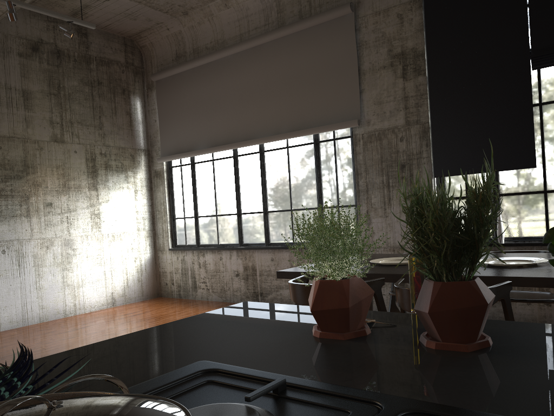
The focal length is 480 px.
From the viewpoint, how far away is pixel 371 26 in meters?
6.81

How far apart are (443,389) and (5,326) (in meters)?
8.31

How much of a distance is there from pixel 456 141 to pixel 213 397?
616 cm

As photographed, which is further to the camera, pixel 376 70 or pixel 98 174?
pixel 98 174

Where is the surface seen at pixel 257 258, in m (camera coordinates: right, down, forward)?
(-0.33, 0.61, 8.30)

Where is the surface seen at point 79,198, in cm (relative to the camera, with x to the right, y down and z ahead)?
(-354, -45, 861)

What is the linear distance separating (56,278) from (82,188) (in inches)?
65.5

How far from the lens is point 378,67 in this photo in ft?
22.2

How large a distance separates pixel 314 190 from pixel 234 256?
2.02 meters

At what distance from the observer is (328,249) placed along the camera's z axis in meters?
0.95

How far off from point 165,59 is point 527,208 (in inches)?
278

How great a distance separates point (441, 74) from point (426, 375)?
6.26 meters

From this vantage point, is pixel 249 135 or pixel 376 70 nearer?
pixel 376 70

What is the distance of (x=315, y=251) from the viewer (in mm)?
976

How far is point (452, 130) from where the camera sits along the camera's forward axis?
6.22m

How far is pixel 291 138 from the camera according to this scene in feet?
25.8

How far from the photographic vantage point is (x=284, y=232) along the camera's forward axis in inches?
317

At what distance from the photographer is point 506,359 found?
771mm

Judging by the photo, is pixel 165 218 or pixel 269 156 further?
pixel 165 218

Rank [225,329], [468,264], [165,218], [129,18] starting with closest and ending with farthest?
[468,264] < [225,329] < [129,18] < [165,218]

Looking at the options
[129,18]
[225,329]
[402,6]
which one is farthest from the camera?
[129,18]

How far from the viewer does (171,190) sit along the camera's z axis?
968 cm

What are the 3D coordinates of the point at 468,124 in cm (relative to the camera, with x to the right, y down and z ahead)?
(243, -125, 610)
